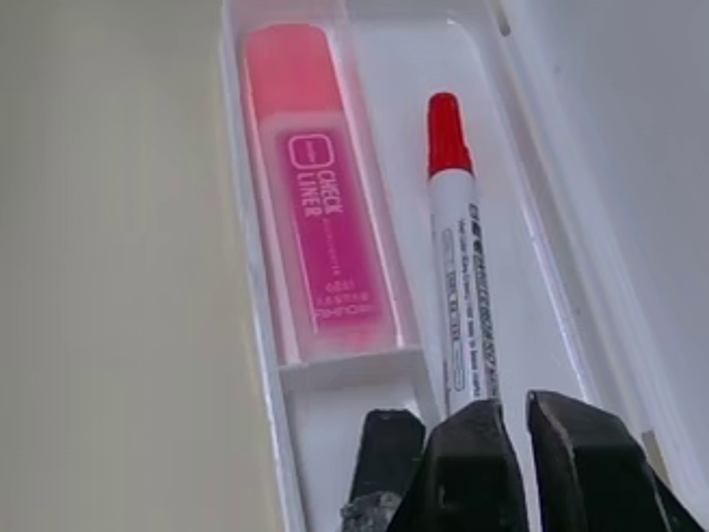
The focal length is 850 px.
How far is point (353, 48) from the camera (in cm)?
26.7
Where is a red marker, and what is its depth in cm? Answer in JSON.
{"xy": [459, 254], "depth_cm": 23.5}
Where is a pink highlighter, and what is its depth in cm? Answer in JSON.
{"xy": [325, 247], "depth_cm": 22.4}
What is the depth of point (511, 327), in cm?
23.0
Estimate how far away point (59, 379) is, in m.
0.21
